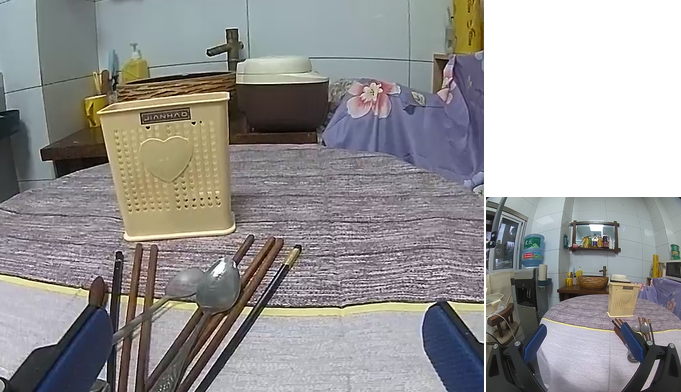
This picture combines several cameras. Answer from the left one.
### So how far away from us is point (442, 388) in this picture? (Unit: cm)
approx. 20.3 centimeters

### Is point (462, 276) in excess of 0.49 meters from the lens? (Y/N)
N

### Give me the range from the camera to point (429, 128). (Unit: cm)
approx. 89.0 centimeters

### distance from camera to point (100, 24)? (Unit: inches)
approx. 52.9 inches

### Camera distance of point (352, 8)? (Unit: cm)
approx. 124.6 centimeters

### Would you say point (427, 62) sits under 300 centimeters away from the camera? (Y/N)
Y

